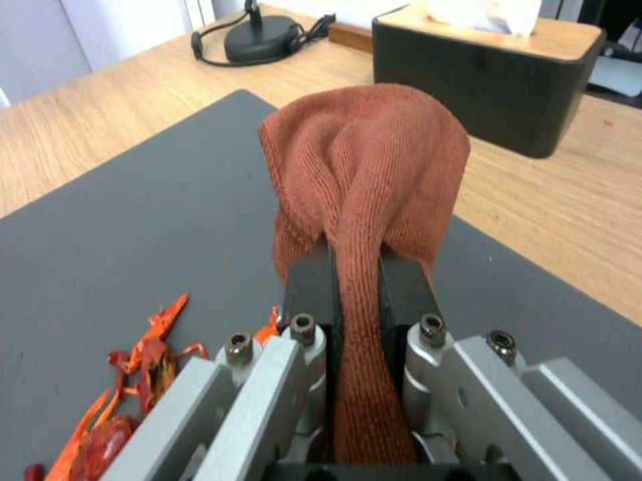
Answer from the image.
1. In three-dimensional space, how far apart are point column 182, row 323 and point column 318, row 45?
Around 19.2 in.
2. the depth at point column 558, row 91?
Around 12.2 in.
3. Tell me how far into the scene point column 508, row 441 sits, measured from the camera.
Around 2.4 in.
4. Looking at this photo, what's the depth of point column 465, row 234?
Around 11.9 in.
